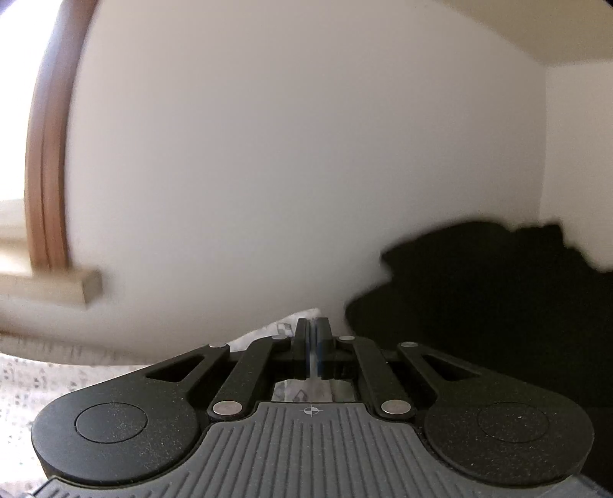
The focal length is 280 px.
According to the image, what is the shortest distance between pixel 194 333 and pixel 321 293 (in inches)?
5.54

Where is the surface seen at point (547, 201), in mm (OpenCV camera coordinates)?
(343, -80, 307)

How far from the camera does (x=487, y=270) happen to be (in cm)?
19.7

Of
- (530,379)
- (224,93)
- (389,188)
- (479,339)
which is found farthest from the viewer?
(389,188)

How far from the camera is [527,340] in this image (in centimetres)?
13.7

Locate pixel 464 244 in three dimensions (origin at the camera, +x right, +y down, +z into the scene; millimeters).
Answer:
(139, -11, 234)

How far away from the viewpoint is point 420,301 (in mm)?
230

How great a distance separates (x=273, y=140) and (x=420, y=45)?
205mm

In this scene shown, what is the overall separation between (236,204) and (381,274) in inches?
6.47

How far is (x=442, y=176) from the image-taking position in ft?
0.93

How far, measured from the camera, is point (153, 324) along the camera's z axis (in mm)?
271

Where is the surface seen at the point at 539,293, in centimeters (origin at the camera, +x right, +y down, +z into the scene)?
(16.1, 2.5, 15.5)

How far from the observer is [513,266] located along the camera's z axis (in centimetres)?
18.8

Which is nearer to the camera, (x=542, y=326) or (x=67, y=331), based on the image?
(x=542, y=326)

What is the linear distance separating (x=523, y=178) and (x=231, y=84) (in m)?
0.37

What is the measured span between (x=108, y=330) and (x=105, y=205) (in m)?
0.14

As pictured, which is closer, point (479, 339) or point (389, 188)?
point (479, 339)

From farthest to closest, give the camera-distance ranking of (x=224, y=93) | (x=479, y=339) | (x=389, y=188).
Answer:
(x=389, y=188), (x=224, y=93), (x=479, y=339)

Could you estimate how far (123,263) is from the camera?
0.25m

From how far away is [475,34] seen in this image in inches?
9.68

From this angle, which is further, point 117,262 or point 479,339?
point 117,262

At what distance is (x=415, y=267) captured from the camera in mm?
245

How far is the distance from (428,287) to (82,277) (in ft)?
1.05
